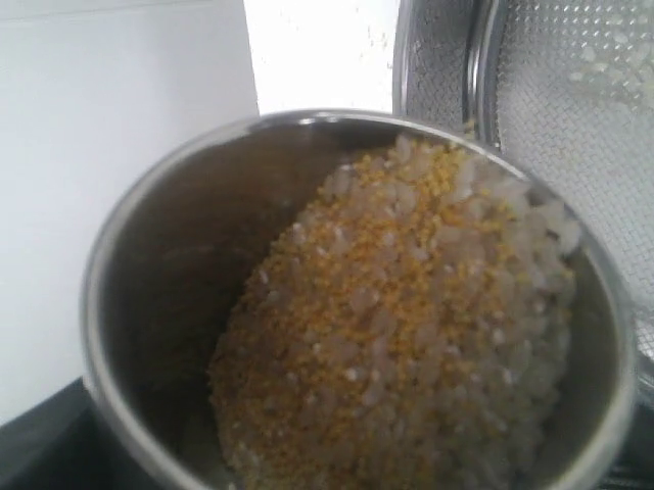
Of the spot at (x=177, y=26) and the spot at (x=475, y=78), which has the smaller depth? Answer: In the comparison between the spot at (x=177, y=26) and the spot at (x=475, y=78), the closer to the camera is the spot at (x=475, y=78).
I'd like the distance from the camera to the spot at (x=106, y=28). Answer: Along the camera's viewing axis, the spot at (x=106, y=28) is 66.2cm out.
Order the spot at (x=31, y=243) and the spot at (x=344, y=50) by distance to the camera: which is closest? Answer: Comparing how far the spot at (x=31, y=243) and the spot at (x=344, y=50) are from the camera, the nearer is the spot at (x=344, y=50).
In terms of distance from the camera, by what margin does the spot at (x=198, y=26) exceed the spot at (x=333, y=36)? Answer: The depth offset of the spot at (x=198, y=26) relative to the spot at (x=333, y=36) is 45.1cm.
